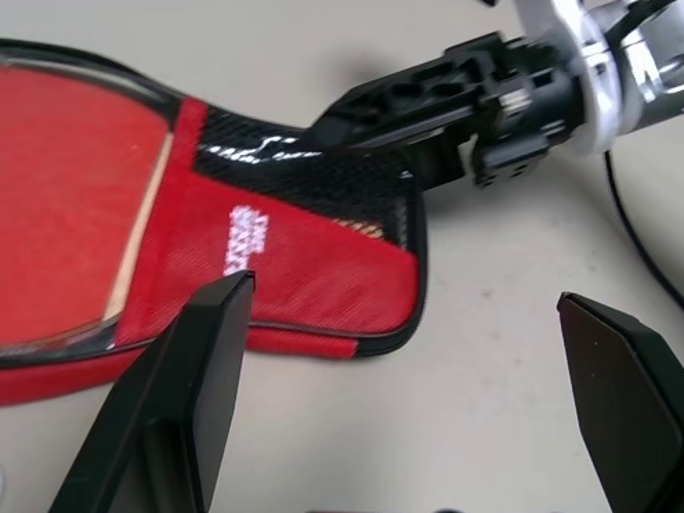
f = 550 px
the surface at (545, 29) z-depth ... 25 cm
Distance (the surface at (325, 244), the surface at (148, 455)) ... 18 cm
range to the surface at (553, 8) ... 24 cm
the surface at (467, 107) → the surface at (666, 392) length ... 16 cm
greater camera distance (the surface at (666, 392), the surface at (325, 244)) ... The surface at (325, 244)
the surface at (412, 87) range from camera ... 23 cm
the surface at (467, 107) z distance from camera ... 23 cm
